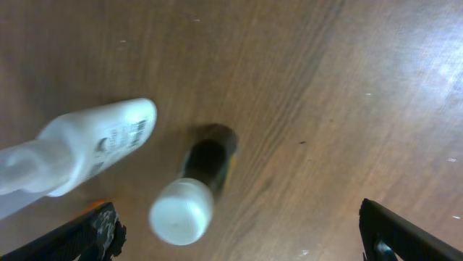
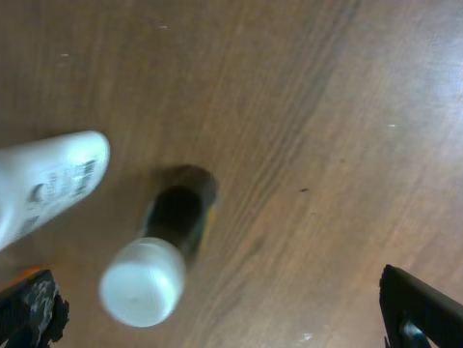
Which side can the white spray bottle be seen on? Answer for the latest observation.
left
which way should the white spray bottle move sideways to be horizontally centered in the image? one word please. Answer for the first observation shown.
right
